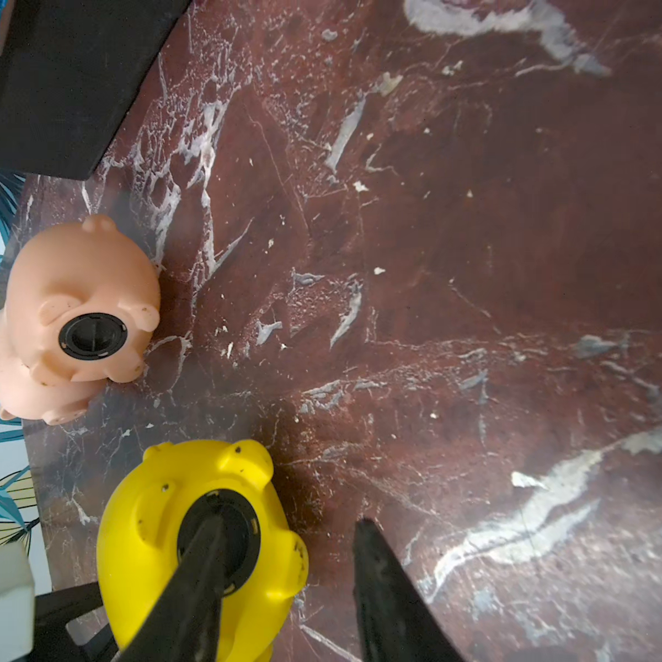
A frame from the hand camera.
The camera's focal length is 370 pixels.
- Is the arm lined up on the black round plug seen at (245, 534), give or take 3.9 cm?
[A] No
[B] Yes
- [A]
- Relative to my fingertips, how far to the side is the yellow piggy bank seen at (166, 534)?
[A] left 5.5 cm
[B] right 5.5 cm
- [A]
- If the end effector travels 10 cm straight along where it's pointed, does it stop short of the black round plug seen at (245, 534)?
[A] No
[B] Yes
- [A]
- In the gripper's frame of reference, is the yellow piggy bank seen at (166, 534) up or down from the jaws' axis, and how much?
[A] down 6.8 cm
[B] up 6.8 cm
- [A]
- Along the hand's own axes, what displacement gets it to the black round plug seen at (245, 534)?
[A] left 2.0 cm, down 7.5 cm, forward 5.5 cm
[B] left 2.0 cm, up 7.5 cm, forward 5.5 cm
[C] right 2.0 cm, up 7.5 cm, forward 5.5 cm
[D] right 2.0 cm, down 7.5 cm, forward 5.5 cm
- [A]
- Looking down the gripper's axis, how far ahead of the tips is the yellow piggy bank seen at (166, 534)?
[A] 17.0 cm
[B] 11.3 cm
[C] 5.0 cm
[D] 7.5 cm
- [C]
